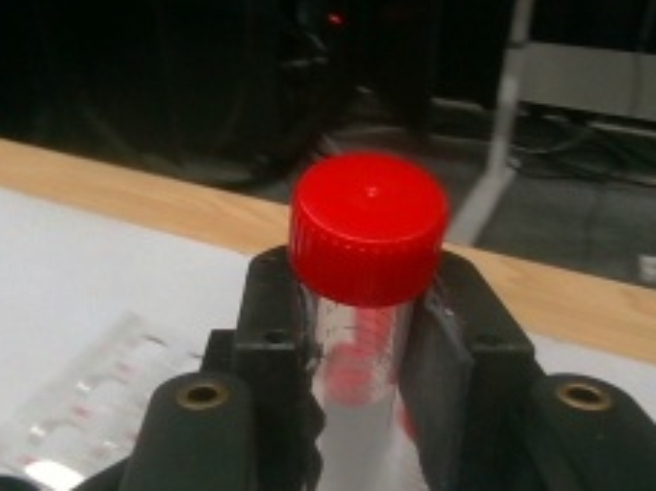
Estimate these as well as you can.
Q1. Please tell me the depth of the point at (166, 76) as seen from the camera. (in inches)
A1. 59.7 inches.

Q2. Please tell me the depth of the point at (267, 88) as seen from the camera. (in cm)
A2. 157.2 centimeters.

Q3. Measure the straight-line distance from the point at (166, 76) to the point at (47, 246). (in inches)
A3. 46.5 inches.

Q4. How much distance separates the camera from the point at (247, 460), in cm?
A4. 5.8 centimeters.

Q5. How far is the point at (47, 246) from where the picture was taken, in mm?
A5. 427 millimeters.

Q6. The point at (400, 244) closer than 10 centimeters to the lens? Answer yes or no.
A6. Yes.

